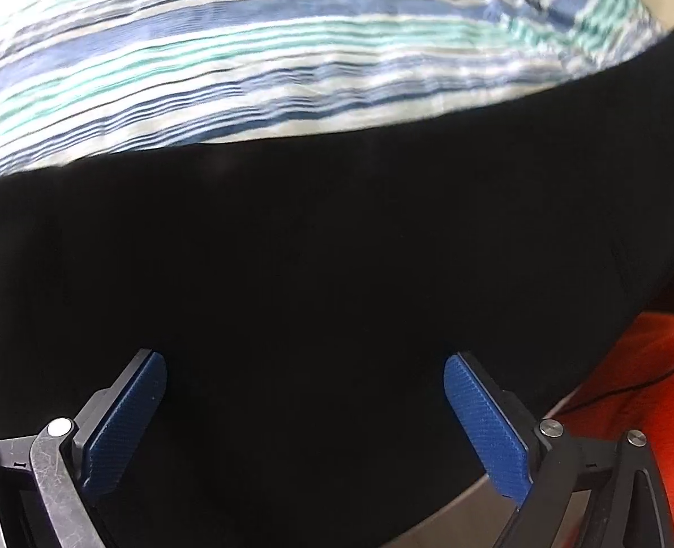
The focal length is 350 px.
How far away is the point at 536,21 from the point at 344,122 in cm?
43.2

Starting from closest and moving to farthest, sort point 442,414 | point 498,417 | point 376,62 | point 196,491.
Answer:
point 498,417
point 196,491
point 442,414
point 376,62

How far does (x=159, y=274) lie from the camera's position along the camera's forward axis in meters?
0.125

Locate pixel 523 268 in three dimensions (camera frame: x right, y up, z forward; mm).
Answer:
(91, 1, 153)

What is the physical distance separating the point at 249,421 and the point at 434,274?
0.310 ft

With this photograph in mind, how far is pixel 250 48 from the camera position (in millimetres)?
203

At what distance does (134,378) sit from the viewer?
0.092 m

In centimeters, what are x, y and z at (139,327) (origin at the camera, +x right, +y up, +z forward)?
(-7.5, -2.1, 11.7)

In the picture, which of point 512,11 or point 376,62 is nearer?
point 376,62

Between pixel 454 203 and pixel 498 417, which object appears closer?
pixel 498 417

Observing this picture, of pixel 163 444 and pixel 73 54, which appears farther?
pixel 73 54

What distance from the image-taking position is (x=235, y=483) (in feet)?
0.352

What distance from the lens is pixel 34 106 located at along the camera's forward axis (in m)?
0.150

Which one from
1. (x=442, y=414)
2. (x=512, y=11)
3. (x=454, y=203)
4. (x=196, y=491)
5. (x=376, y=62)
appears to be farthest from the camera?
(x=512, y=11)

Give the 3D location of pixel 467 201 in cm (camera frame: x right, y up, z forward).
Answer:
(6.4, 3.4, 16.0)

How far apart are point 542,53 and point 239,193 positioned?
1.244ft

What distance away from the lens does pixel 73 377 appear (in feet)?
0.340

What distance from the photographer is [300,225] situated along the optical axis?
0.467 ft

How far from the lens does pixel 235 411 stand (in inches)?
4.57

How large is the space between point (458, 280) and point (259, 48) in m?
0.201

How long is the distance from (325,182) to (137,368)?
0.352ft

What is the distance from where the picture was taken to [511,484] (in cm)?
6.5

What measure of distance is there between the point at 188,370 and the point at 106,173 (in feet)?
0.331
